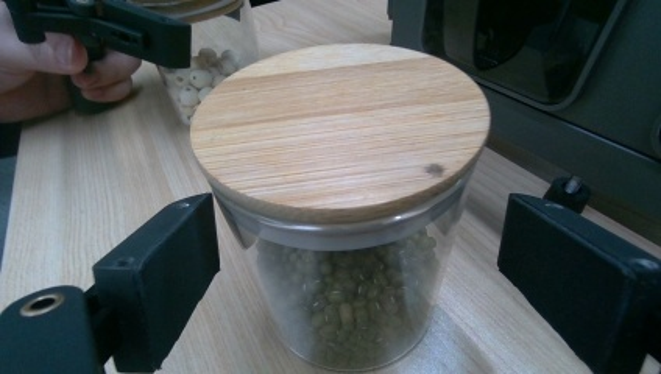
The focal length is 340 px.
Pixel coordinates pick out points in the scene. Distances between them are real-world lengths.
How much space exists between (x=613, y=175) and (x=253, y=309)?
7.27 inches

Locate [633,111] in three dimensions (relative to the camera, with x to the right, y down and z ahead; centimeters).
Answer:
(13.1, -3.3, 14.4)

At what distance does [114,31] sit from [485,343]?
27.4cm

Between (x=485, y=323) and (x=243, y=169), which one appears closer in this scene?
(x=243, y=169)

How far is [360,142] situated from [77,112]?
0.33 metres

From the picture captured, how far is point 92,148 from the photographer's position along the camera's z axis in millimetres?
266

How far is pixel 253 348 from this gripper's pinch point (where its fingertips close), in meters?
0.08

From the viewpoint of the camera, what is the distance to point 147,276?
0.209ft

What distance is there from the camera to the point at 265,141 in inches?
3.46

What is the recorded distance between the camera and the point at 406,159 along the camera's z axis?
3.10 inches

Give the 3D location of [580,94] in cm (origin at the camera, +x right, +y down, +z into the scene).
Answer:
(11.7, -4.4, 15.6)

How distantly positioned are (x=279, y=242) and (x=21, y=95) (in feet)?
1.03

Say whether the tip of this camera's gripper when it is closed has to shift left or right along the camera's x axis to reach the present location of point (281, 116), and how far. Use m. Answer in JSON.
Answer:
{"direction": "left", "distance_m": 0.023}

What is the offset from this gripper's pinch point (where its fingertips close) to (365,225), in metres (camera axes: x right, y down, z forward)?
(-0.001, 0.000, -0.039)

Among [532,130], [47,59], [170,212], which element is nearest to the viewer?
[170,212]

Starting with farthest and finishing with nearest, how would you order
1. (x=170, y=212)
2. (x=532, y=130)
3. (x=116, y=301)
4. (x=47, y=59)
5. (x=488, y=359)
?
(x=47, y=59), (x=532, y=130), (x=488, y=359), (x=170, y=212), (x=116, y=301)

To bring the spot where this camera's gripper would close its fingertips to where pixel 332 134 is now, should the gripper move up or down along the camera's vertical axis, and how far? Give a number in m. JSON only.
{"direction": "up", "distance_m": 0.022}

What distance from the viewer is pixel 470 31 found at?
16.3 centimetres

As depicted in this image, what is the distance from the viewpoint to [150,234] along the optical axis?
2.84 inches

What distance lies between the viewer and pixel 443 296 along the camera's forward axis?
0.528 feet

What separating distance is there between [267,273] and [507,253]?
0.227ft

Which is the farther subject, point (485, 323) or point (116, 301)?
point (485, 323)

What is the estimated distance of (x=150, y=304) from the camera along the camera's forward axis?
0.211 feet

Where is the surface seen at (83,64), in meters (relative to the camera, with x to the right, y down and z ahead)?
(-0.170, -0.086, 0.232)

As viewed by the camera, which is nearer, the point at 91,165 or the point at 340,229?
the point at 340,229

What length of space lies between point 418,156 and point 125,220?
0.650 feet

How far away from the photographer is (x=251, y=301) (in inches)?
6.49
